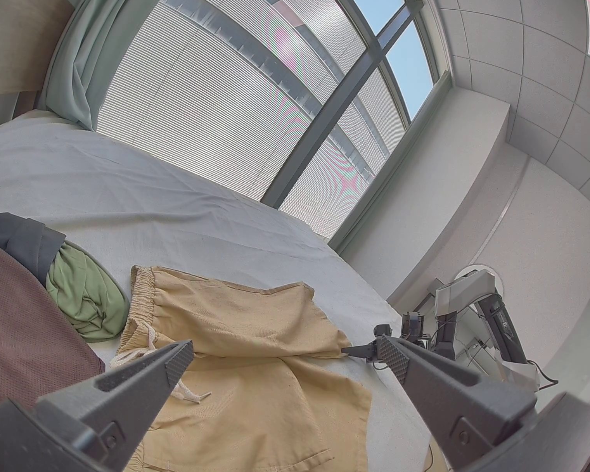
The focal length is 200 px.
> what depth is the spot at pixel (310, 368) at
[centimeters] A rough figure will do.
About 31 centimeters.
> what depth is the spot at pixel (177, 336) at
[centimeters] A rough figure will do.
About 21 centimeters.
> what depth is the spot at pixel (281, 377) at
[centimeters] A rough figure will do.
About 27 centimeters.
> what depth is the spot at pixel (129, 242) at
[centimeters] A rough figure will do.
About 32 centimeters.
